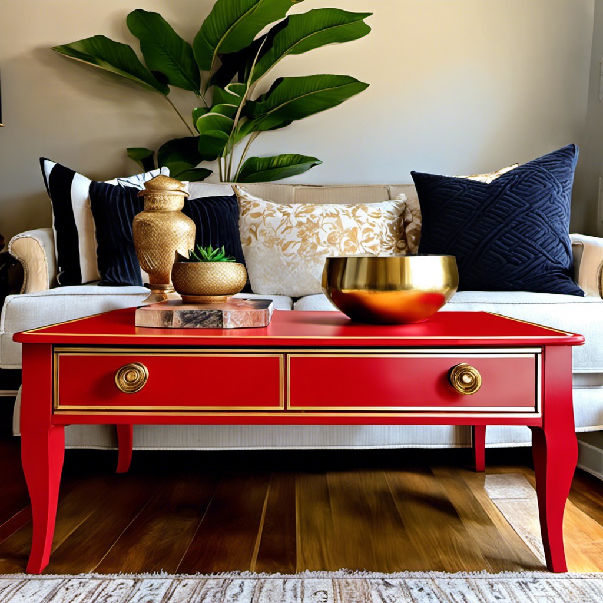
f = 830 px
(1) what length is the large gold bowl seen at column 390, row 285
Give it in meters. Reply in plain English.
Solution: I make the large gold bowl seen at column 390, row 285 about 0.29 metres.
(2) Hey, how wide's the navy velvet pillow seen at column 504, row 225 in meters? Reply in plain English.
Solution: Something like 0.44 metres.
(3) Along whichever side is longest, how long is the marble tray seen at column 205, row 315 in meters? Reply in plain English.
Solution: Approximately 0.29 metres.
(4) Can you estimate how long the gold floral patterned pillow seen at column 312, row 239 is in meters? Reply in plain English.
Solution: 0.54 metres or so.
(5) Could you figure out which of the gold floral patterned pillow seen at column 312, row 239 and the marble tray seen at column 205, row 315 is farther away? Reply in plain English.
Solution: The gold floral patterned pillow sits farther back.
